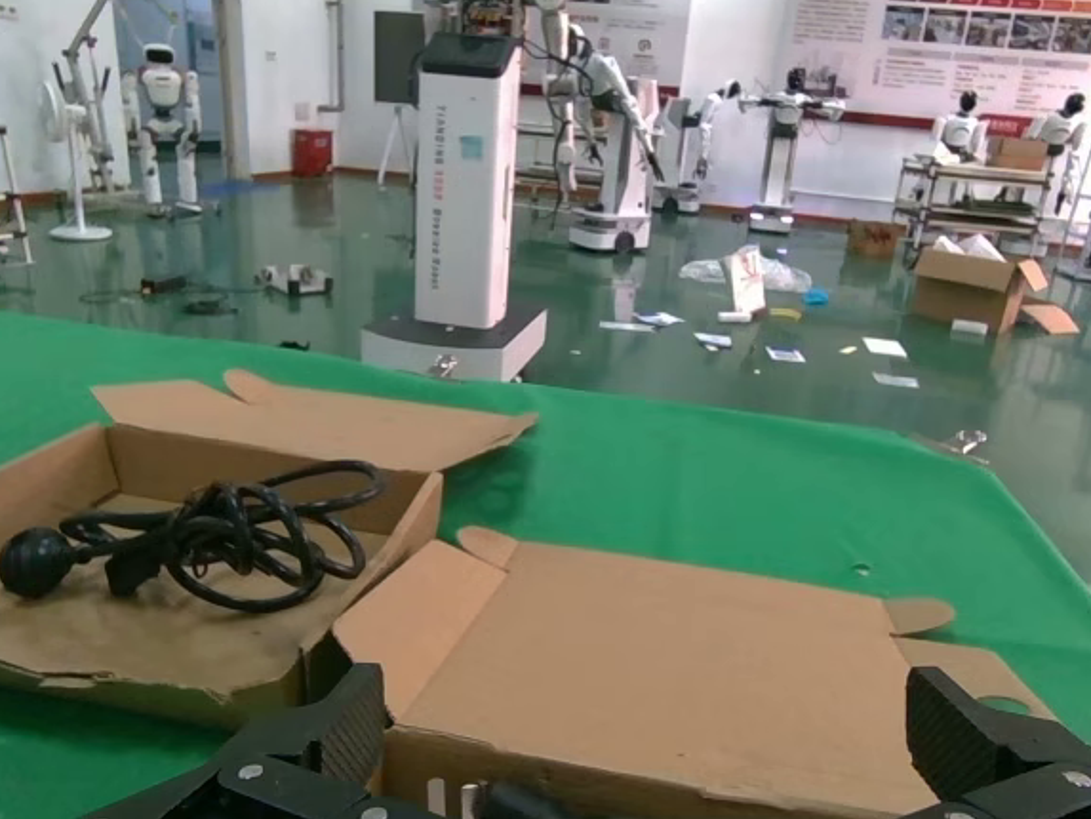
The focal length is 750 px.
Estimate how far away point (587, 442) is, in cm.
67.8
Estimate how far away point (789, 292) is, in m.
4.691
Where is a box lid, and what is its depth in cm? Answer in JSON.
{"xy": [391, 435], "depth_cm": 60.4}
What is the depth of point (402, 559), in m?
0.414
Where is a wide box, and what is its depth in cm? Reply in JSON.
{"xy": [971, 288], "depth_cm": 436.1}
